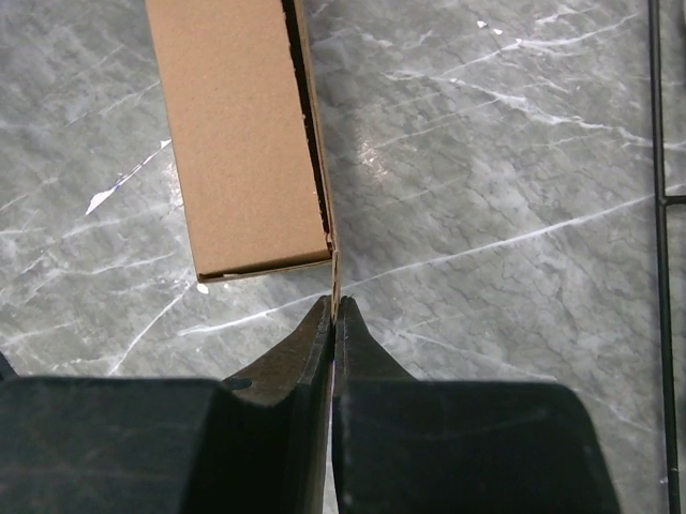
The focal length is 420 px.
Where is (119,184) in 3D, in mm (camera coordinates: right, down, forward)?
(-145, -44, 262)

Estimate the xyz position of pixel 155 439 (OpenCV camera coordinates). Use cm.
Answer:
(-1.5, 1.4, 3.2)

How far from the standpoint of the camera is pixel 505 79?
241mm

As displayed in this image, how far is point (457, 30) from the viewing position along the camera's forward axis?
243mm

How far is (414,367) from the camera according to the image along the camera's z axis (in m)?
0.25

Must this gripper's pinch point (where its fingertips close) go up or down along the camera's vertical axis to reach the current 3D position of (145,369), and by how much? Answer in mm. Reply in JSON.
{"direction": "down", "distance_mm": 54}

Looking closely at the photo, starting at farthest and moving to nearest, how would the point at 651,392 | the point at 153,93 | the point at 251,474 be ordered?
the point at 153,93 → the point at 651,392 → the point at 251,474

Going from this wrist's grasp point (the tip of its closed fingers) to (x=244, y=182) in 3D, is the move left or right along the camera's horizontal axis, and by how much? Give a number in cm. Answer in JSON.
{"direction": "left", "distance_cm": 3.3}

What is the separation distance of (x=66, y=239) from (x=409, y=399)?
29.8cm

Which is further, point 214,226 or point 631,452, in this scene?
point 631,452

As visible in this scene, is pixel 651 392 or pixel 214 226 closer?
pixel 214 226

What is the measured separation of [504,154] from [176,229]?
0.659 feet

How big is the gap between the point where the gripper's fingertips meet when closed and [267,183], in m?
0.05

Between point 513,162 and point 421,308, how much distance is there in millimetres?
100

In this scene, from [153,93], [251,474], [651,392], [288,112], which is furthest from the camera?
[153,93]

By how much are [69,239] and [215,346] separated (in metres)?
0.12

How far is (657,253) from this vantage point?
0.23 meters

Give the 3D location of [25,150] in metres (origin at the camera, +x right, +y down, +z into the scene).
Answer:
(-0.209, -0.067, 0.267)

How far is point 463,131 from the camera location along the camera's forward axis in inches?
9.58

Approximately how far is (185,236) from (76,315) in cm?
8.9

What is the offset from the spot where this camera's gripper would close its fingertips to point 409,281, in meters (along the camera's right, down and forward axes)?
(0.040, -0.003, 0.098)

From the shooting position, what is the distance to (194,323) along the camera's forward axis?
0.26 metres

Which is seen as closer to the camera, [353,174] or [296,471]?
[296,471]

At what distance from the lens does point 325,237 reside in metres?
0.15

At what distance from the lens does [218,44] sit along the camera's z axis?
152mm

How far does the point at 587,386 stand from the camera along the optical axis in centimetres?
23.9

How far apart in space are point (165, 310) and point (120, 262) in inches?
1.64
